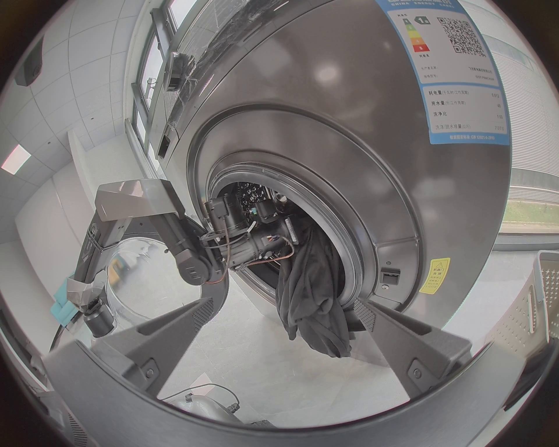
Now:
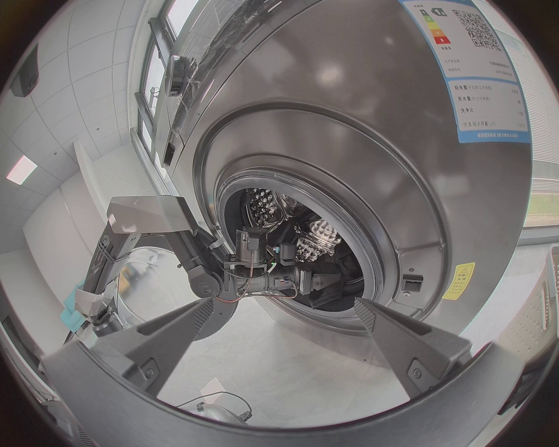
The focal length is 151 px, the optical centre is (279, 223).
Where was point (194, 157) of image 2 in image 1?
[188, 150]
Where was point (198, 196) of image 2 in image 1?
[190, 189]
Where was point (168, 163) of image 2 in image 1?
[162, 156]
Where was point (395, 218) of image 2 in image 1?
[374, 216]
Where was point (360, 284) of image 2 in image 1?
[343, 277]
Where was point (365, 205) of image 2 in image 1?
[347, 203]
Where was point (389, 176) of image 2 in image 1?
[370, 176]
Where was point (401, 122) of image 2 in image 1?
[381, 127]
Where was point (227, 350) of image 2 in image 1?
[216, 343]
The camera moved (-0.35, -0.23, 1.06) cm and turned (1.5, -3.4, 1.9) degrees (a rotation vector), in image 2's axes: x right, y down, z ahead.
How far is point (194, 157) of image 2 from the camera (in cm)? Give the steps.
Same point in image 1: (188, 150)
Lens distortion: too large to triangulate
Depth ≈ 22.0 cm
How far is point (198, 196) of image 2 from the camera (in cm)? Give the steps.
Same point in image 1: (190, 189)
Lens distortion: too large to triangulate
Depth ≈ 31.0 cm
